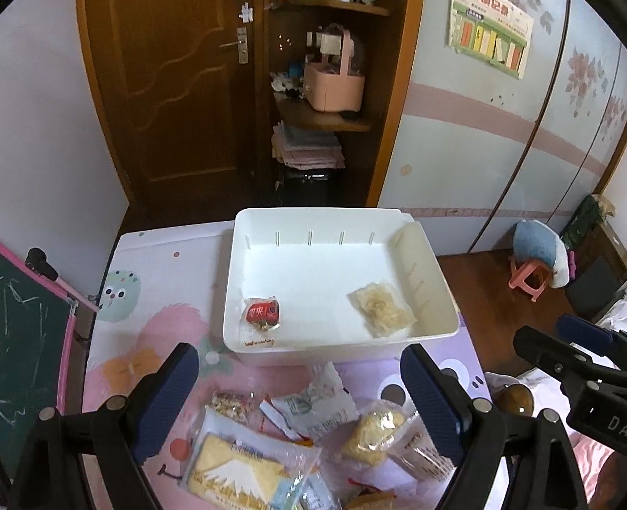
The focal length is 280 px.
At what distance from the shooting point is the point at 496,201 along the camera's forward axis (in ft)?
3.902

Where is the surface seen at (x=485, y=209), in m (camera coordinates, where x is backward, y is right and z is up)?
(-1.224, 0.904, 0.250)

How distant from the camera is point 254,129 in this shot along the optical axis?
4.433ft

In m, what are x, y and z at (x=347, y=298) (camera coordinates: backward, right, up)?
(-0.453, 0.057, -0.073)

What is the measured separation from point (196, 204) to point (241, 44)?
0.982 metres

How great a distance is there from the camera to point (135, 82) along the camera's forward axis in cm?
95.2

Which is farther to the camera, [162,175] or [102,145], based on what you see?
[162,175]

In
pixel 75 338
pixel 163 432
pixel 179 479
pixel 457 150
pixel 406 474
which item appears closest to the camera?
pixel 163 432

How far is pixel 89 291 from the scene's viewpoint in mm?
958

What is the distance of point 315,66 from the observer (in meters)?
0.871

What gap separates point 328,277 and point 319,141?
89.5cm

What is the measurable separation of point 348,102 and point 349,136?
20.8 centimetres

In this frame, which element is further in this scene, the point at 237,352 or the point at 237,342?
the point at 237,342

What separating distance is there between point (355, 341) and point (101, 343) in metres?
0.429

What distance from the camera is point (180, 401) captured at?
86mm

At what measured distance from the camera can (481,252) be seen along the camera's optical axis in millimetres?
1562

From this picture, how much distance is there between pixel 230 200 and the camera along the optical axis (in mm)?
1599

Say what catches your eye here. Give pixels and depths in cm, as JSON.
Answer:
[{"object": "tray", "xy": [441, 283], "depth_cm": 38.6}]
